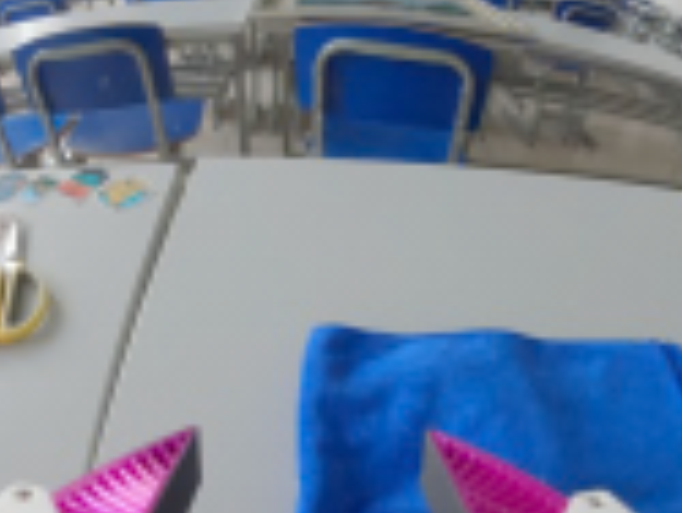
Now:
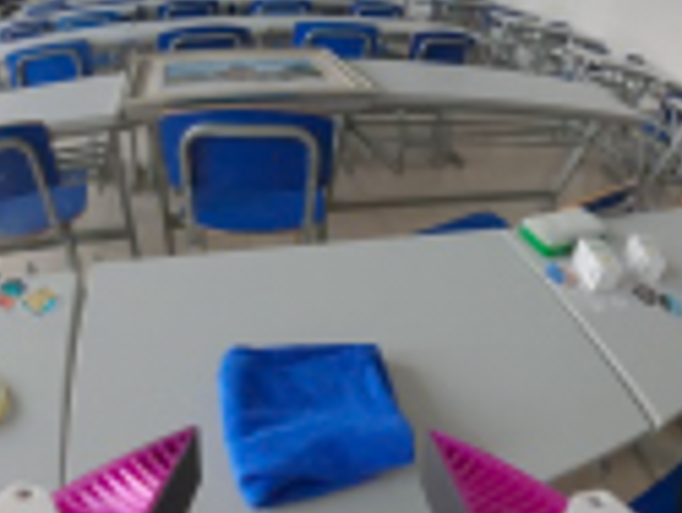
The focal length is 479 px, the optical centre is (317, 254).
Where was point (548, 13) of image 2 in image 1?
[679, 9]
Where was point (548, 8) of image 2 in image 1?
[679, 4]
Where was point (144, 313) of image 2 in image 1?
[260, 218]
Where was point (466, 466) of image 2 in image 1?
on the gripper
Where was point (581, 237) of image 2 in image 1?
out of view
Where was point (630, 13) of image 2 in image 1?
out of view
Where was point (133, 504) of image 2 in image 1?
on the gripper
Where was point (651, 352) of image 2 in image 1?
out of view
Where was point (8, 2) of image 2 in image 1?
out of view
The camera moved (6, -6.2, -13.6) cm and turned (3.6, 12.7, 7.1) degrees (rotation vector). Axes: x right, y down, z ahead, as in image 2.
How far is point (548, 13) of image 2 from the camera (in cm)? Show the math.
In image 1: (679, 9)
Lens distortion: too large to triangulate
Depth by eye ≈ 451.3 cm
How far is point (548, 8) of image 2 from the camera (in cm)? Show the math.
In image 1: (679, 4)
Lens distortion: too large to triangulate
Depth by eye ≈ 448.2 cm
